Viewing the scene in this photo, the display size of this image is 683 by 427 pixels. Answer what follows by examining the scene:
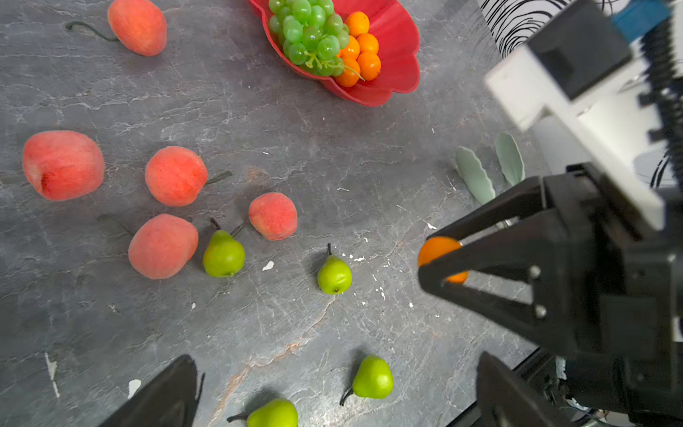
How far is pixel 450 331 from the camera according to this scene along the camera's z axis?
0.359 meters

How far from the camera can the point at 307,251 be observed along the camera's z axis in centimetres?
29.2

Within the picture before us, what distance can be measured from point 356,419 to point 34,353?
0.234 m

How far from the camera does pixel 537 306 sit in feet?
0.513

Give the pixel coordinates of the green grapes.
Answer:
(306,22)

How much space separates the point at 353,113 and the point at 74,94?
0.270 meters

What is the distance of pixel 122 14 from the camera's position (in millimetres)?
225

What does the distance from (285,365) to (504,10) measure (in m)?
0.858

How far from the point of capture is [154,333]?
0.214 m

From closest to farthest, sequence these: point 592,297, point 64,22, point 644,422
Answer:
point 592,297 < point 64,22 < point 644,422

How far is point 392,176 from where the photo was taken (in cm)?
38.1

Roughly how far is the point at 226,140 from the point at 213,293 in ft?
0.425

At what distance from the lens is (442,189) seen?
426mm

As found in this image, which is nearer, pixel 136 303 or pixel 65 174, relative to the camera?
pixel 65 174

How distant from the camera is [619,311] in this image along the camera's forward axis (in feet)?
0.407

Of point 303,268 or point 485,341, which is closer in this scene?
point 303,268

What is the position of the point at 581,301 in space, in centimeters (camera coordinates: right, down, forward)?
(10.8, 3.7, 13.8)

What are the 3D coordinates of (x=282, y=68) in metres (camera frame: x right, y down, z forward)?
(-0.068, -0.158, 0.338)
